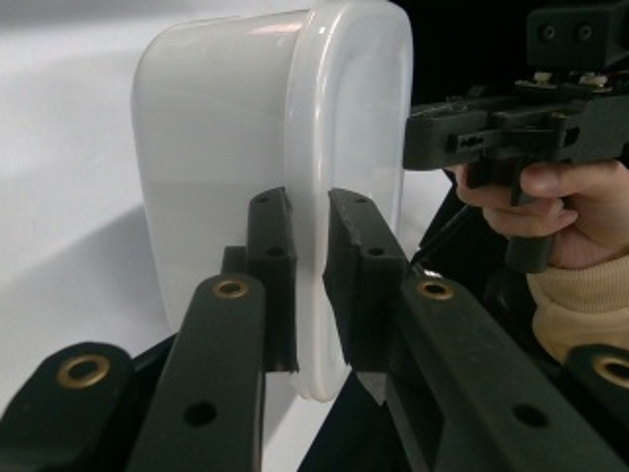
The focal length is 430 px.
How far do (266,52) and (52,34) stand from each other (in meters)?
0.152

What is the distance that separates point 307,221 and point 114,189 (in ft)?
0.398

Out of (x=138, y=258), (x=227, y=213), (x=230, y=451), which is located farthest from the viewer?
(x=138, y=258)

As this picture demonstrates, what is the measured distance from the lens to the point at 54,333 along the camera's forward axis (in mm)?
153

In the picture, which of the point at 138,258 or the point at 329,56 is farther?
the point at 138,258

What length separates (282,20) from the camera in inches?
5.21

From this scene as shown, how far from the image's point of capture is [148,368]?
0.068 metres

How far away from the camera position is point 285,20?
0.131 m

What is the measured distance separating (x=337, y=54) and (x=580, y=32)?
17.4cm

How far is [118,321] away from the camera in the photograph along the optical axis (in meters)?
0.172

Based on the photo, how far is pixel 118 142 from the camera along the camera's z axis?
0.684 ft

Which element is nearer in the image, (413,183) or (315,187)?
(315,187)

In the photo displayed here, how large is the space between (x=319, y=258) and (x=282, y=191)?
0.023 meters

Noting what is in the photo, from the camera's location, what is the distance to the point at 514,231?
0.865 feet

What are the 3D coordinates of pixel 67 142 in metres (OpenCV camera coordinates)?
(-0.114, -0.043, 0.188)

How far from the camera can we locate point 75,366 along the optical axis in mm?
58

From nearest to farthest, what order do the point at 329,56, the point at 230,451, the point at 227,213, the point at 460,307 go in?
the point at 230,451 → the point at 460,307 → the point at 329,56 → the point at 227,213

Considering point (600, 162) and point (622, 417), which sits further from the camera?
point (600, 162)

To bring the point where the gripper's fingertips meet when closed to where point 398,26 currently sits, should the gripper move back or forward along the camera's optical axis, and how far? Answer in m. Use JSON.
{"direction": "forward", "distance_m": 0.059}

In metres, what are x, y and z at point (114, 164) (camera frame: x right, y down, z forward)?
(-0.098, -0.035, 0.202)

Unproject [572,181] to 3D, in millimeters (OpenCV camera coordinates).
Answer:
(124, -26, 216)

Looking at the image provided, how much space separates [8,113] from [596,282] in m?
0.338

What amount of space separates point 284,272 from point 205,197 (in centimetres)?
7.1

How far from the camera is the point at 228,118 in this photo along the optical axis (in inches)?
5.14

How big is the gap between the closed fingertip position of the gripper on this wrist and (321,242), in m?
0.018

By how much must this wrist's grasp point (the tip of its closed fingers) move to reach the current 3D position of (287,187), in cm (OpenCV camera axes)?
(-0.3, -0.9, 1.2)

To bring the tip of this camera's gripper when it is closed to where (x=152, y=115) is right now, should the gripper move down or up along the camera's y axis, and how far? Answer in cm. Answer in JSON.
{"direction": "up", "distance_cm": 3.6}
